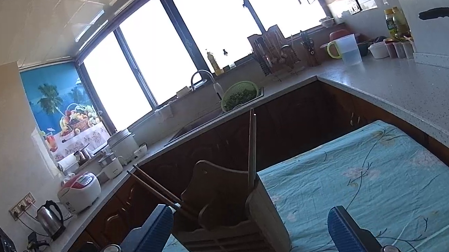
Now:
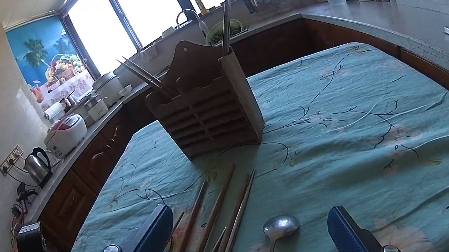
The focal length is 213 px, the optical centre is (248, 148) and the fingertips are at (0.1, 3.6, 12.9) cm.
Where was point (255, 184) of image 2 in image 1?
out of view
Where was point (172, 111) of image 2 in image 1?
[196, 240]
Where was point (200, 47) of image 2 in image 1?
[222, 172]
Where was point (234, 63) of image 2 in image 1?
[262, 198]
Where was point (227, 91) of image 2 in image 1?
[255, 233]
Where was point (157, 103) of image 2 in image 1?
[179, 229]
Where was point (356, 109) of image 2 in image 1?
[387, 233]
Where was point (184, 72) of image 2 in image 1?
[206, 195]
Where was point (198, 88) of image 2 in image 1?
[224, 227]
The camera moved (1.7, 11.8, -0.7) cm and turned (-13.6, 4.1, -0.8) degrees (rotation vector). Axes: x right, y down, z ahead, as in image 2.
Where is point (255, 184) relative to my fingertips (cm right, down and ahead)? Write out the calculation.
Match in image 1: out of view, so can't triangulate
Estimated depth: about 25.5 cm
Right of the camera = (x - centre x) * depth / focal length = (255 - 248) * 25.5 / 213 = 0.8 cm
Down from the camera = (y - centre y) * depth / focal length = (184 - 148) * 25.5 / 213 = 4.3 cm
Offset = (right, down, depth) - fingertips = (0.8, 4.3, 25.5) - (0.1, 3.6, 12.9) = (0.7, 0.7, 12.6) cm
Would the fingertips close on that exact spot? no
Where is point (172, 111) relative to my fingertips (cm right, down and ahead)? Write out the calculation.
Match in image 1: (196, 240)
Lens distortion: too large to triangulate
Estimated depth: about 30.2 cm
Right of the camera: about -11.4 cm
Down from the camera: about -5.6 cm
Offset = (right, down, depth) - fingertips = (-11.4, -5.6, 30.2) - (0.1, 3.6, 12.9) = (-11.5, -9.2, 17.3) cm
Would the fingertips close on that exact spot? no
